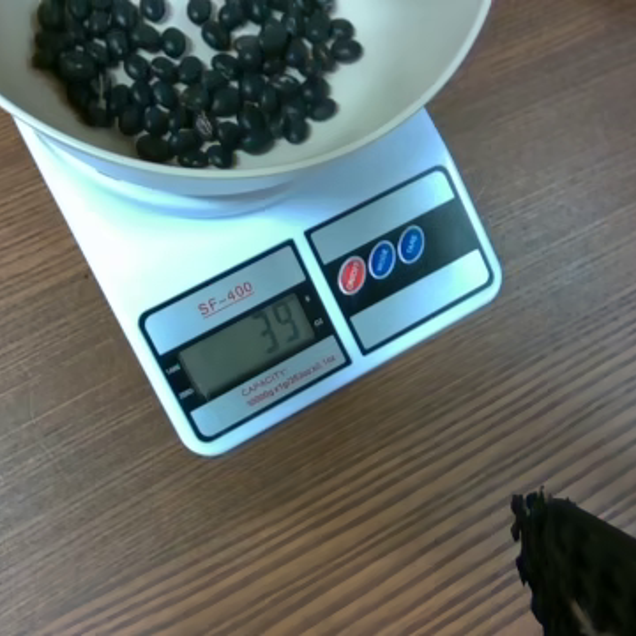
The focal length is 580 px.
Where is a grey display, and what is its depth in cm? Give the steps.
Pixel: (271, 334)
Opposite edges: (190, 377), (304, 316)
Size in the image = √((304 − 190)² + (377 − 316)²) = 129 px
Physical size ≈ 5.0 cm
Distance = focal length × physical size / size in the image = 580 × 5.0 / 129 = 22.5 cm
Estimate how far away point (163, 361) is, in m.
0.217
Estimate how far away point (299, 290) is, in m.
0.227
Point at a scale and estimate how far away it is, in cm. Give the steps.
Pixel: (271, 299)
Opposite edges: (106, 295), (433, 126)
Size in the image = √((433 − 106)² + (295 − 126)²) = 368 px
Physical size ≈ 15.0 cm
Distance = focal length × physical size / size in the image = 580 × 15.0 / 368 = 23.6 cm
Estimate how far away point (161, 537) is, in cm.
23.1
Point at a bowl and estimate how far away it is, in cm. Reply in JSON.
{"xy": [416, 34], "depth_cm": 18.5}
